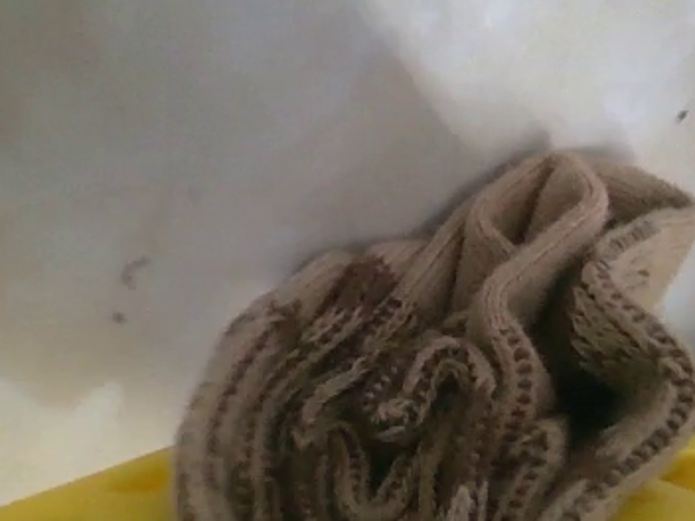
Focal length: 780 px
the brown-and-tan argyle knit sock at (431, 437) z distance from camera (mm):
78
farther target (the spot at pixel (8, 119), the spot at pixel (540, 119)):
spot at pixel (540, 119)
depth of the spot at pixel (6, 160) (mm):
67
distance the brown-and-tan argyle knit sock at (431, 437) to the spot at pixel (8, 119) (mm):
48
measured depth of the spot at pixel (455, 304) (mm):
94
